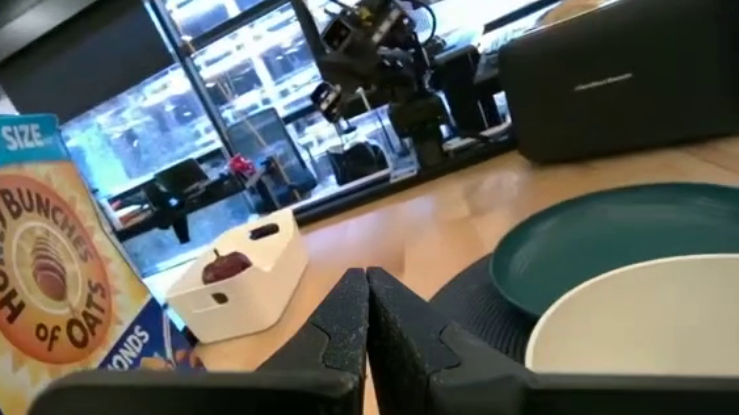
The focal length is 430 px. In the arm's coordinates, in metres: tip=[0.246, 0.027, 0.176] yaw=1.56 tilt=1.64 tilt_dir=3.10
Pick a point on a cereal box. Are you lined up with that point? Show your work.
Cereal box: at (28, 307)
Going straight down, the gripper lands: below the image
Gap right in the image ≈ -0.226 m
Gap up in the image ≈ 0.149 m
Image right, in the arm's axes = (cos(yaw), sin(yaw)) = (cos(1.56), sin(1.56)) = (0.011, 1.000)
Image up, in the arm's axes = (-sin(yaw), cos(yaw)) = (-1.000, 0.011)
Move = gap right × image right + gap up × image up = -0.226 × (0.011, 1.000) + 0.149 × (-1.000, 0.011) = (-0.151, -0.224) m
Target = tip + move = (0.246, 0.027) + (-0.151, -0.224) = (0.095, -0.197) m
Distance to move = √((-0.151)² + (-0.224)²) = 0.270 m
Lined up (within 0.02 m)? 0.270 ≥ 0.02, so no
